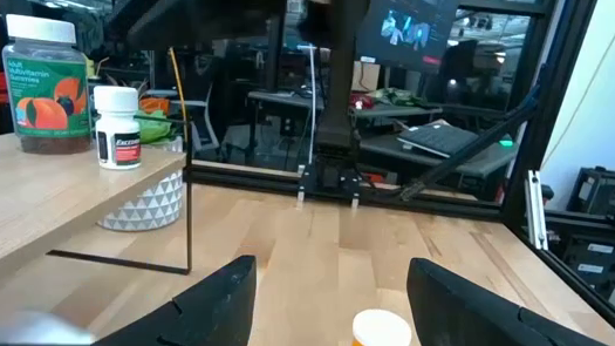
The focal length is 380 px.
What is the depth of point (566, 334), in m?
0.06
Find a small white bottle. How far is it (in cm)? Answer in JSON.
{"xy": [117, 126], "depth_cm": 31.6}
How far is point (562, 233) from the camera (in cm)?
74.3
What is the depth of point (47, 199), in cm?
25.4
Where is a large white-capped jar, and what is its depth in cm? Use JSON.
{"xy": [45, 82], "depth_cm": 32.6}
